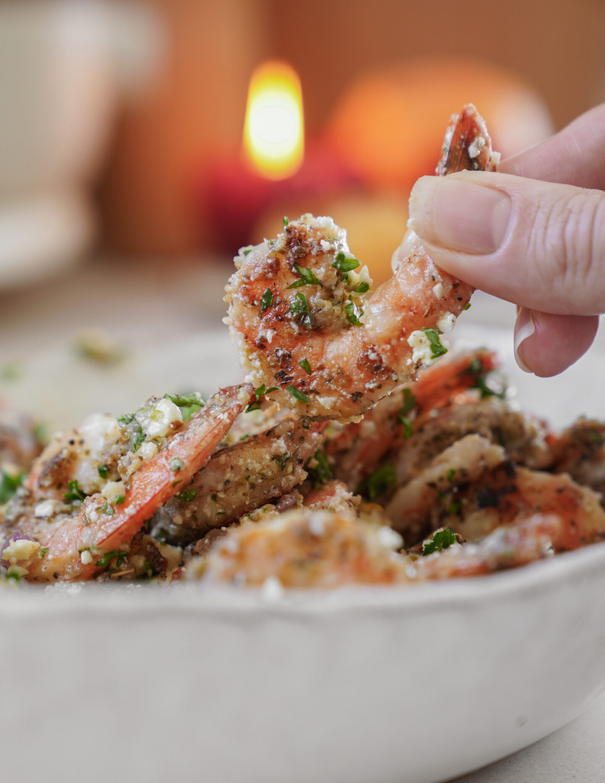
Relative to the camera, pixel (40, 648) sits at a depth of 5.8 inches.
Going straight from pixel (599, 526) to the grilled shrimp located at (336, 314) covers 2.5 inches.
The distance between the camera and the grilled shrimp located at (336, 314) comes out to 7.5 inches.
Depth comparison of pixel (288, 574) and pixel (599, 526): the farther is pixel (599, 526).
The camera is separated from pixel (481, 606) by 5.7 inches.
